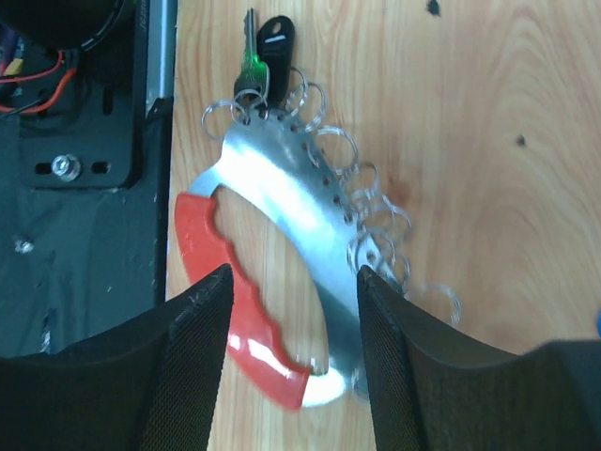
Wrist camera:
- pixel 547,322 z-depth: 16.9 cm
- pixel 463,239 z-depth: 17.7 cm
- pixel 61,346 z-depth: 21.9 cm
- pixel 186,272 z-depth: 20.6 cm
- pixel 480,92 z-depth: 17.7 cm
